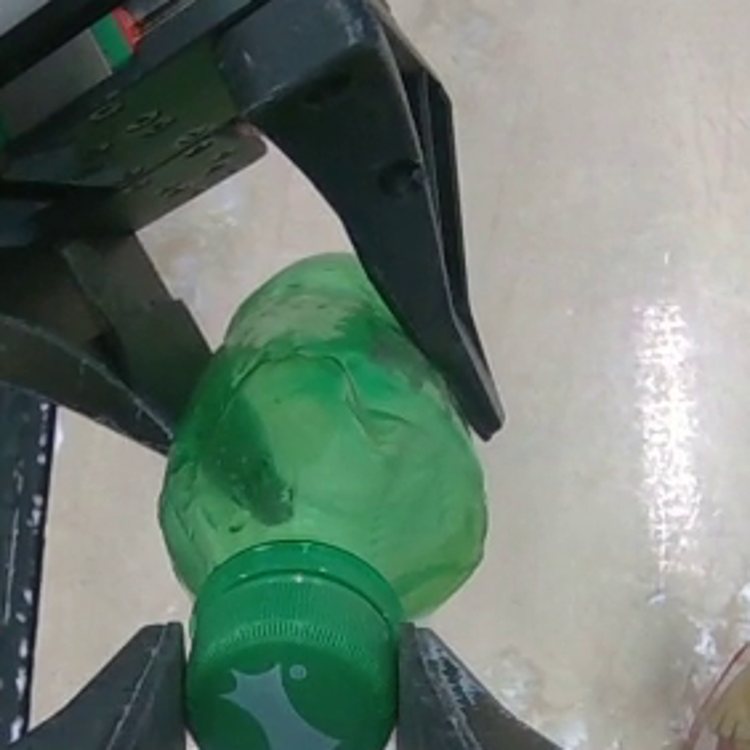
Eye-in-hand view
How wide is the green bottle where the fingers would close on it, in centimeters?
5.7

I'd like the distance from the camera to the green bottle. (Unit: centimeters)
16.7

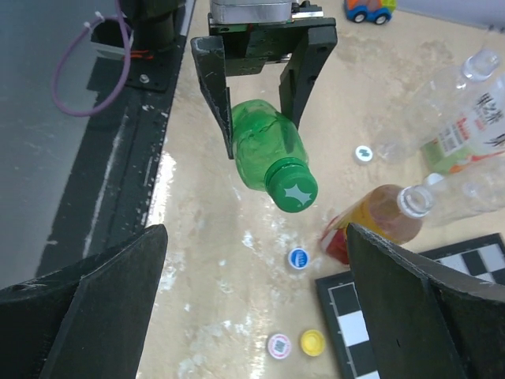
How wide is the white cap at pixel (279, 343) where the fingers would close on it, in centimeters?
2.9

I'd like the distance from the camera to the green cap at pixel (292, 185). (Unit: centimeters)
19.0

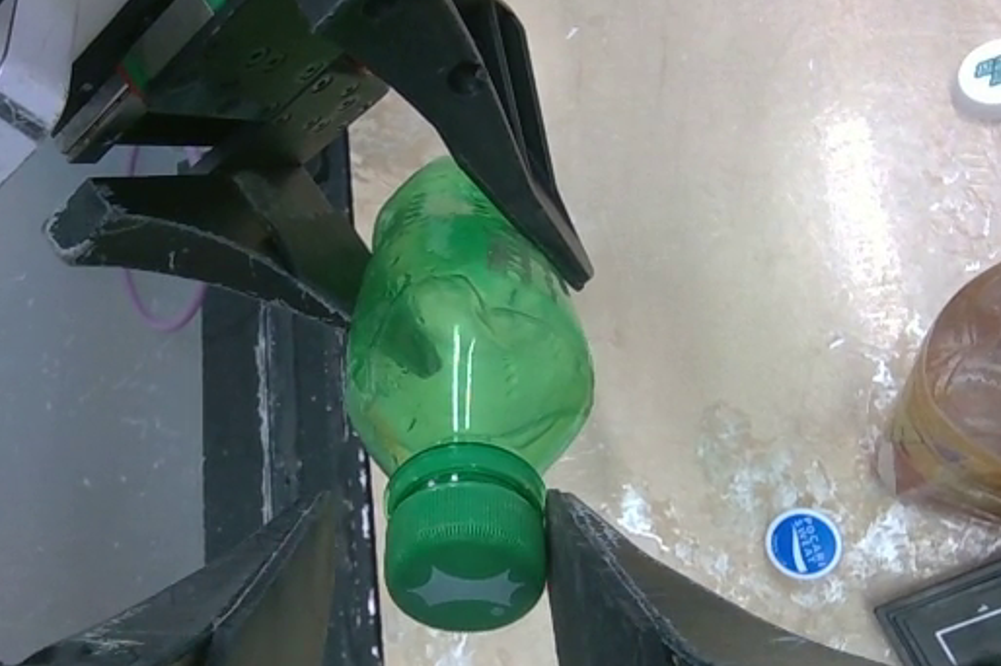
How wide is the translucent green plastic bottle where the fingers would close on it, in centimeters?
5.6

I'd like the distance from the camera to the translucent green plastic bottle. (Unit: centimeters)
16.2

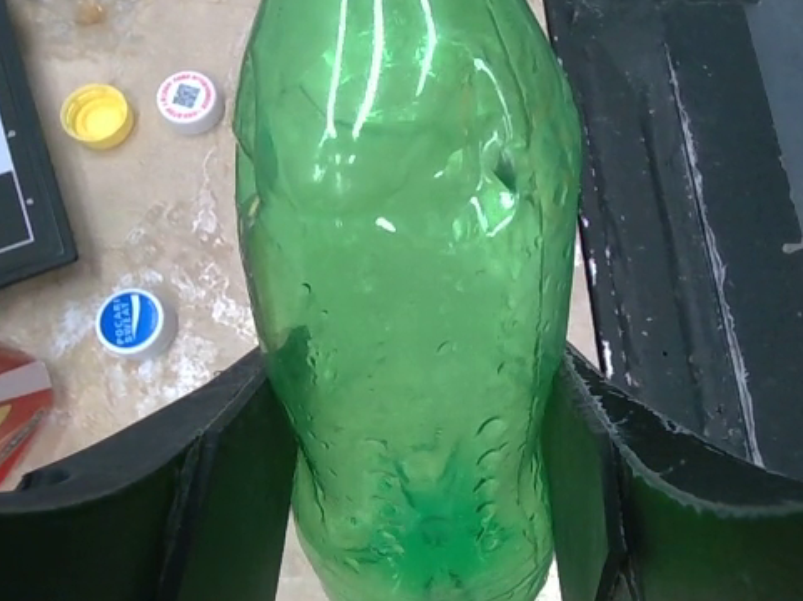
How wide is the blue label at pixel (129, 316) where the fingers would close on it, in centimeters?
2.5

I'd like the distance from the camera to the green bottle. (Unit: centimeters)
8.4

